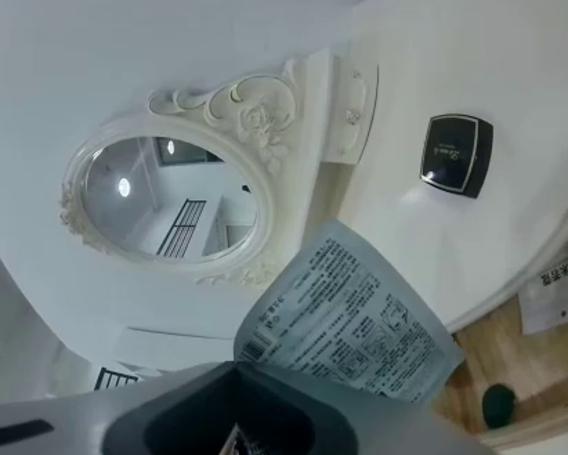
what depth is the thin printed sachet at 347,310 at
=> About 4.1 inches
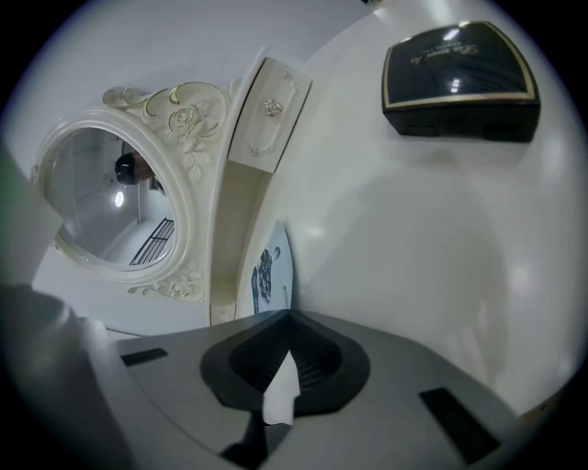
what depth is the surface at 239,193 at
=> About 11.4 inches
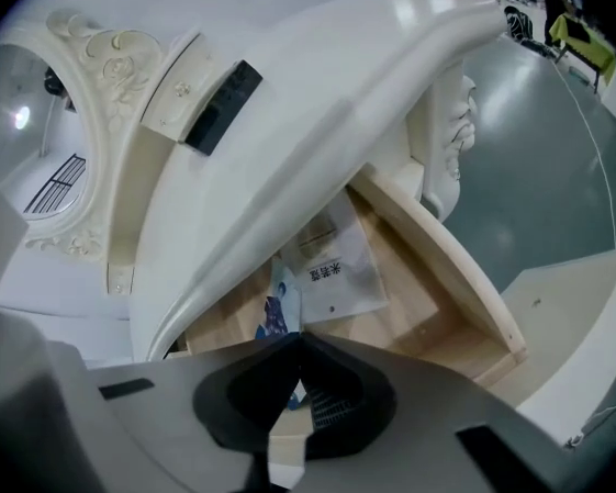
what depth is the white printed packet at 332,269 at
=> About 7.1 inches
